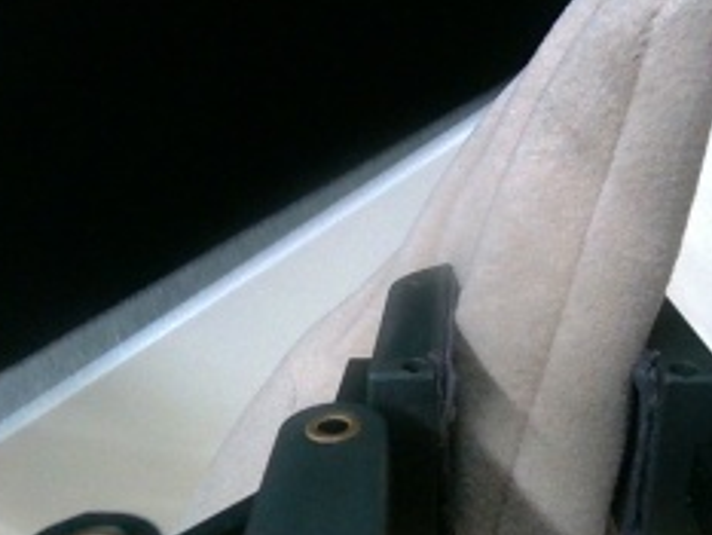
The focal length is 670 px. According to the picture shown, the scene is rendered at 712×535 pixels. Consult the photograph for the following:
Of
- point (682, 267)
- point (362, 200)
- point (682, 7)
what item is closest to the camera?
point (682, 7)

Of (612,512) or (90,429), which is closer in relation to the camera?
(612,512)

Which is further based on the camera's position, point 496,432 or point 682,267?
point 682,267

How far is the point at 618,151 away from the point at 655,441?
0.034m

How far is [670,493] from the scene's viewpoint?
7.1 centimetres

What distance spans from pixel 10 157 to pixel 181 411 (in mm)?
263

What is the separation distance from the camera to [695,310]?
0.937 ft

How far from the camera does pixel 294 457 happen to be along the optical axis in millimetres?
67

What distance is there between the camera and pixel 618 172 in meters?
0.077

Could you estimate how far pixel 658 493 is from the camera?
0.233 ft

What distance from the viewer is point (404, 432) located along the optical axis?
0.243 feet

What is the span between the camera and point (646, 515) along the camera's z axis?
7.3 cm

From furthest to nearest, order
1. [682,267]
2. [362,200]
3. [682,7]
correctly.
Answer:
[682,267], [362,200], [682,7]

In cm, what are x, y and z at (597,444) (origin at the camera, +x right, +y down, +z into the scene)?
(2.9, 2.2, 7.7)

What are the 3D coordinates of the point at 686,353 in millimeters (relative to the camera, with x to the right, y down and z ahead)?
(39, 10, 74)

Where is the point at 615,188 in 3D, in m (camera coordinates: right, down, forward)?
(0.031, -0.010, 0.077)

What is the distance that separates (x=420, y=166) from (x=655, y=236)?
0.166m

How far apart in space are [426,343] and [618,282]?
0.080 feet

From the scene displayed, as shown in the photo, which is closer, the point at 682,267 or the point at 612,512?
the point at 612,512

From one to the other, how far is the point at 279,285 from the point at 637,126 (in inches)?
6.91

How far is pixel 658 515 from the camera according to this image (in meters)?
0.072

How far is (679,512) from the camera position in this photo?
0.071 meters

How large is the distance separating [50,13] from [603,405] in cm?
42.3
